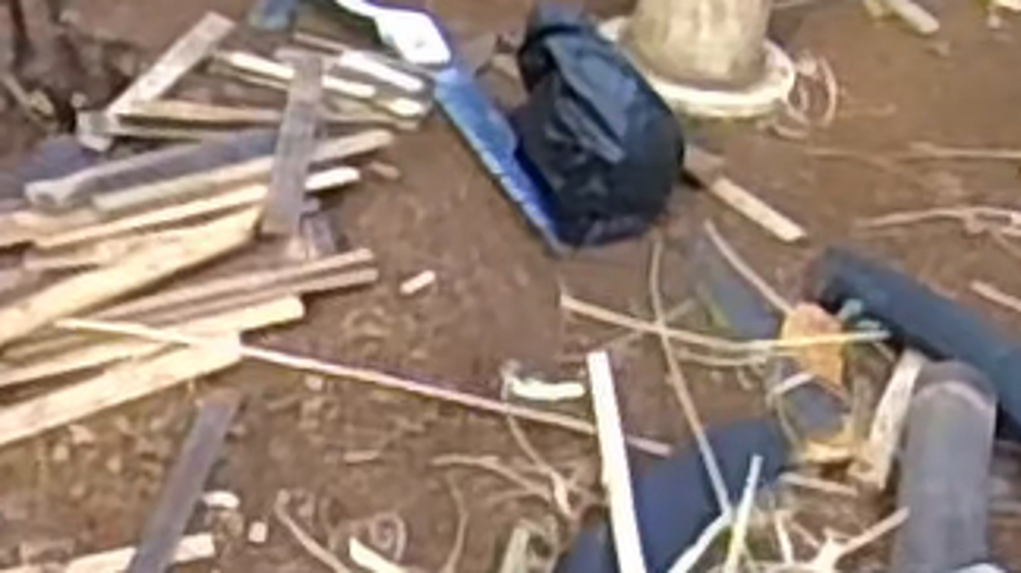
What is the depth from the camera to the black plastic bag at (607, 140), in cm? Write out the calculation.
Opposite edges: (535, 10), (646, 231)
True size parallel to the image plane: about 19.8 cm
Size in the image = sqrt((646 - 535)^2 + (231 - 10)^2) = 247 px
Focal length: about 1910 px
Depth = focal length * true size / size in the image = 1910 * 19.8 / 247 = 153.1 cm
